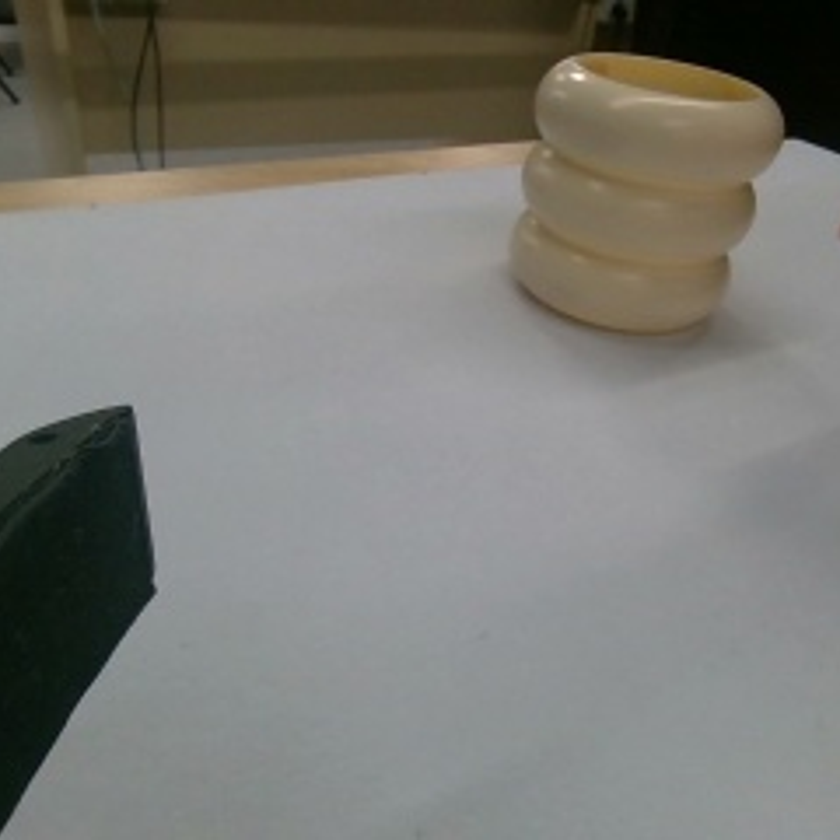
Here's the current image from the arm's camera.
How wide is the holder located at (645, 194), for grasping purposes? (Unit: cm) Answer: Close to 9.8 cm.
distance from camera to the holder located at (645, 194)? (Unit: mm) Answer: I'd say 302 mm.
